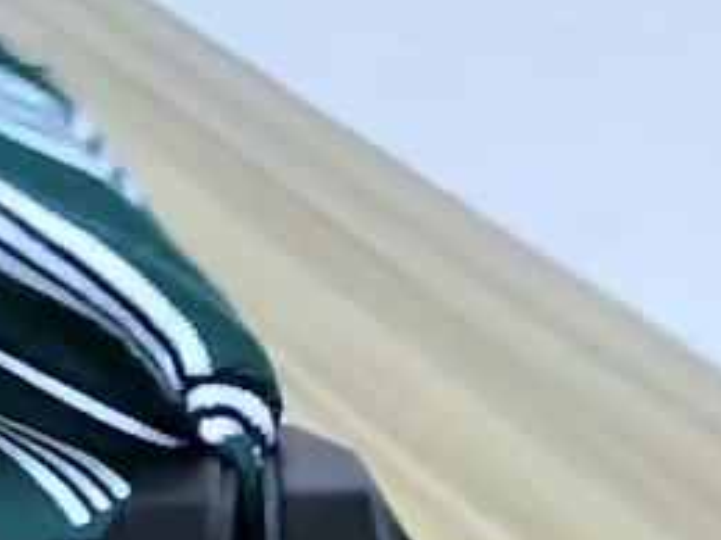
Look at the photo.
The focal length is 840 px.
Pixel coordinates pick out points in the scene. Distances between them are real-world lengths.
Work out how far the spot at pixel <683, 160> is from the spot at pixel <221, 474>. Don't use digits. Twenty-five inches.
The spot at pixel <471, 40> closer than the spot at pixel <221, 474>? No.
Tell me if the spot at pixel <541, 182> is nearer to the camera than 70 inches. Yes.
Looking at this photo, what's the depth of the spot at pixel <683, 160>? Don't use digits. Twenty-six inches.
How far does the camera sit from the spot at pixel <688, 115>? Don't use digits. Twenty-five inches.
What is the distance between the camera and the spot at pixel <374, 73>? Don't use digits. Thirty inches.
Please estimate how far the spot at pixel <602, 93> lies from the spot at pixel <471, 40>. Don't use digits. Five inches.
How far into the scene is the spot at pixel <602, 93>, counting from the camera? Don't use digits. Twenty-seven inches.
